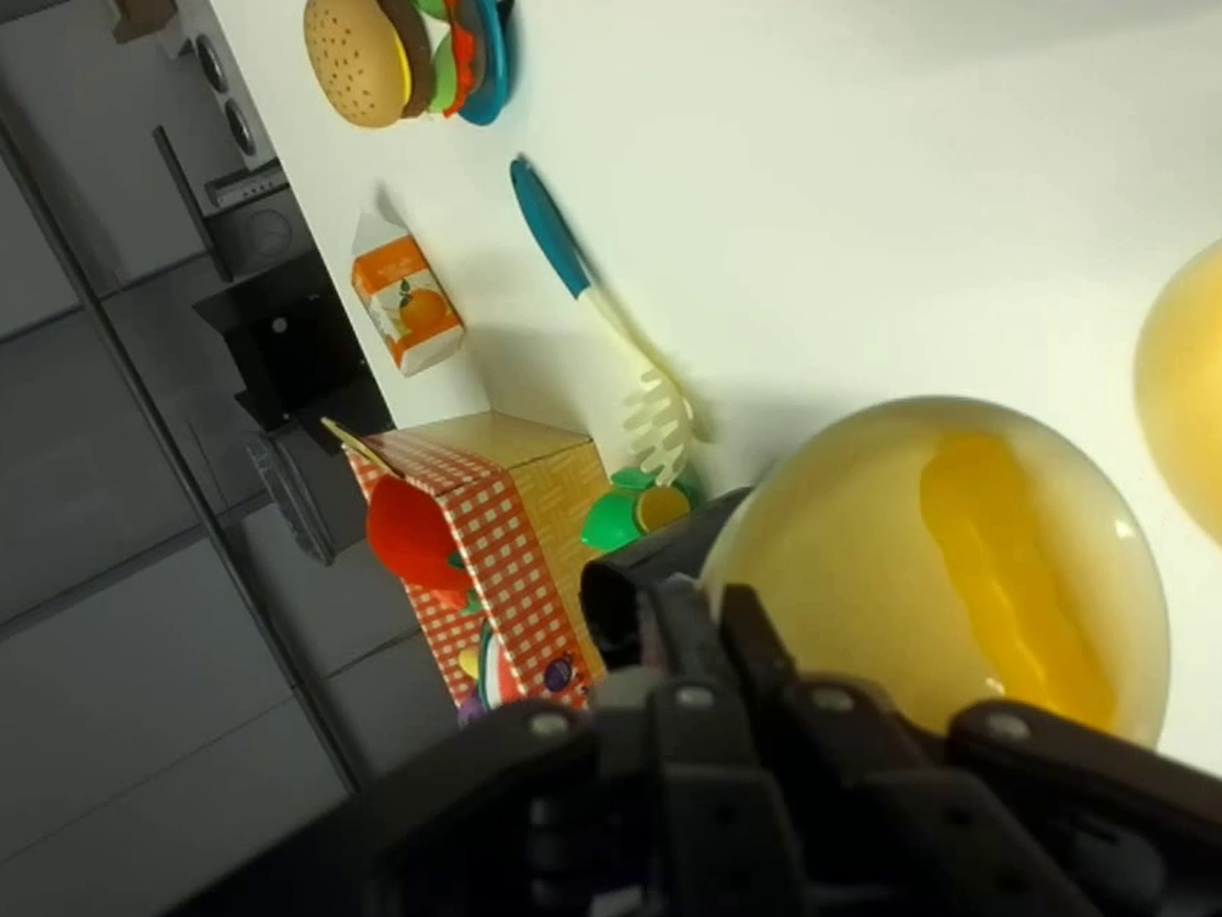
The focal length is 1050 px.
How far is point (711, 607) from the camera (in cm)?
15.8
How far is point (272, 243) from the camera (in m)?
2.51
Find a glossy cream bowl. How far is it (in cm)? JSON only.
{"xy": [933, 545], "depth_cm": 17.0}
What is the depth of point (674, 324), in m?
0.44
